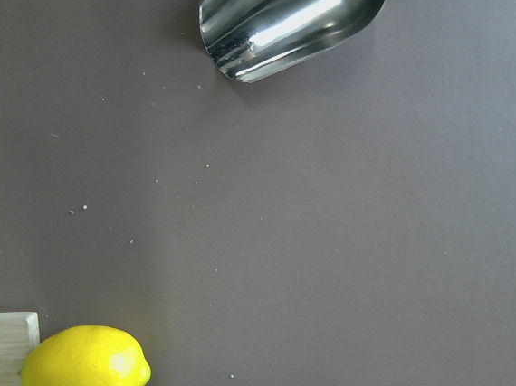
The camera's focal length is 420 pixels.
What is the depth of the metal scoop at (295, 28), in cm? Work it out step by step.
Physical size ~ 12.3 cm
Edges: (200, 28), (362, 28)
Size in the image = 362 - 200 = 162 px
Depth = focal length * physical size / size in the image = 420 * 12.3 / 162 = 31.9 cm
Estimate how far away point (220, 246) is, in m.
0.348
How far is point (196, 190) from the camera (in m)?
0.343
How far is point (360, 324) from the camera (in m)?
0.365
